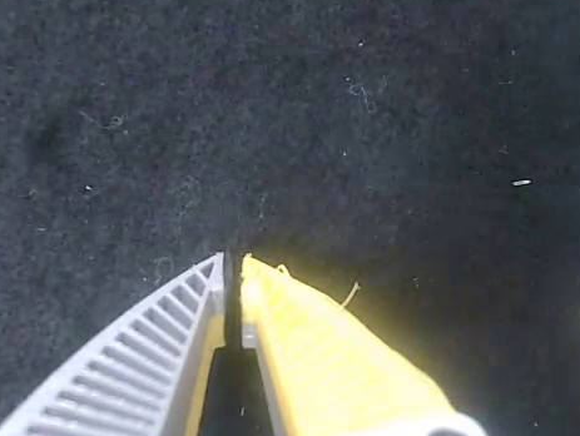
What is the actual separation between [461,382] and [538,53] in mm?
88

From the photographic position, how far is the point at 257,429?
0.136 metres

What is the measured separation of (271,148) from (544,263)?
0.252 feet

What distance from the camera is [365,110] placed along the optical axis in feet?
0.473

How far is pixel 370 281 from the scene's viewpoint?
0.458ft

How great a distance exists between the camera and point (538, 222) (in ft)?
0.487

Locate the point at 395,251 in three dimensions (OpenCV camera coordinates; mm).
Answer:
(26, 8, 142)

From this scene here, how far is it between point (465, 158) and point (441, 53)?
28mm

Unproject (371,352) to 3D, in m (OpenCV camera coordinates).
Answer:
(0.014, 0.024, 0.102)

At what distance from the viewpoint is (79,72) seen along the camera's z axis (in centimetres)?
13.8

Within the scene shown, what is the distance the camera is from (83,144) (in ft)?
0.464

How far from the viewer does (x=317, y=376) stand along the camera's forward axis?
0.319 feet

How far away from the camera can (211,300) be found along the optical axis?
0.402 feet

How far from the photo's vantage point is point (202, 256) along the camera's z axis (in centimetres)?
14.4

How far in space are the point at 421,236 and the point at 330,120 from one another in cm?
3.8

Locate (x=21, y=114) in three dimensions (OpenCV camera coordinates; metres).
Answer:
(-0.065, -0.025, 0.138)

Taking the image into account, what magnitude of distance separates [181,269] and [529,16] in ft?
0.367

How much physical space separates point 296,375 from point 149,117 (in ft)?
0.253
